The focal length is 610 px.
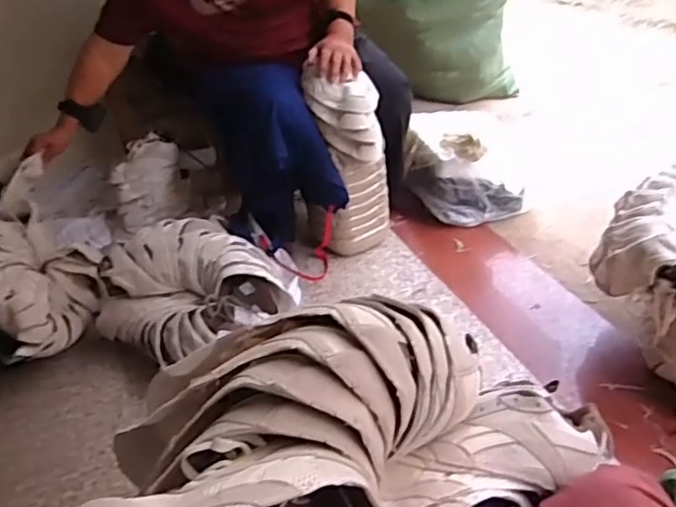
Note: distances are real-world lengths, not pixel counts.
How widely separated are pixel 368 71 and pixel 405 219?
0.42m

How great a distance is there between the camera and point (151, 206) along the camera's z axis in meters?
1.68

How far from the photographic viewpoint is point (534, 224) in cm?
160.9

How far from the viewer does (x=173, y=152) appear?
1708mm

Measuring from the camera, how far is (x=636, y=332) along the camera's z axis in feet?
3.92

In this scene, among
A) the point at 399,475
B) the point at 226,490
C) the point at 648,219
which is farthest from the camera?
the point at 648,219

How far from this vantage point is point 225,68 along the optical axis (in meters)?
1.57

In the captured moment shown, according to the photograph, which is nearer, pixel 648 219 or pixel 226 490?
pixel 226 490

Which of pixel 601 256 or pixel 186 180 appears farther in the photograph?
pixel 186 180

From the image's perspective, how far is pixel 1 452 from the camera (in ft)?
3.78

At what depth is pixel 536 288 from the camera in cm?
137.1

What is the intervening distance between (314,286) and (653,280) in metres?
0.72

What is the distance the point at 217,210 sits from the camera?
5.886 feet

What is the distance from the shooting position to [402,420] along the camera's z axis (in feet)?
1.66

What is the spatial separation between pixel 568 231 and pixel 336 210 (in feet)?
2.08

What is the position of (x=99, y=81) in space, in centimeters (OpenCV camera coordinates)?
(-55.9, -40.4, 143.2)

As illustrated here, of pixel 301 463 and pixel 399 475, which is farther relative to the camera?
pixel 399 475

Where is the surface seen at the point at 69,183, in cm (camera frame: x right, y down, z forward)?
(-88.9, -23.2, 202.6)

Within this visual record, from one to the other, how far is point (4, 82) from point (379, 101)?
186.9cm

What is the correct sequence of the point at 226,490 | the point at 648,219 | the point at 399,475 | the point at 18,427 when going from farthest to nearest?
the point at 18,427 → the point at 648,219 → the point at 399,475 → the point at 226,490

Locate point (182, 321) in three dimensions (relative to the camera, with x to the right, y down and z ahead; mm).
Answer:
(-301, 132, 1187)

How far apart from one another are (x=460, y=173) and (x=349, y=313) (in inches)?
43.10

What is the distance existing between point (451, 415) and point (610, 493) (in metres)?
0.14
